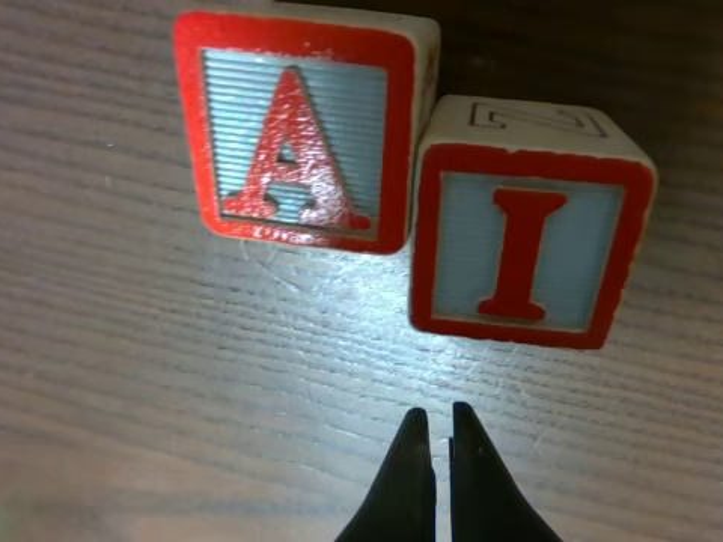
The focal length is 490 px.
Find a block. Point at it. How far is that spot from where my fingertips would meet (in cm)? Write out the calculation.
Where the fingertips would meet: pixel (424, 448), depth ≈ 9.5 cm
Block: pixel (308, 80), depth ≈ 5.8 cm
Ahead = object depth - fingertip depth = 5.8 - 9.5 = -3.7 cm
Right of the fingertips ≈ -1.4 cm
Down from the fingertips ≈ -5.7 cm
Distance = √(ahead² + right² + down²) = √((-3.7)² + (-1.4)² + (-5.7)²) = 6.9 cm
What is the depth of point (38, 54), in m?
0.090
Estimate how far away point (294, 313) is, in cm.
11.3
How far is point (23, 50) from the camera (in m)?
0.089
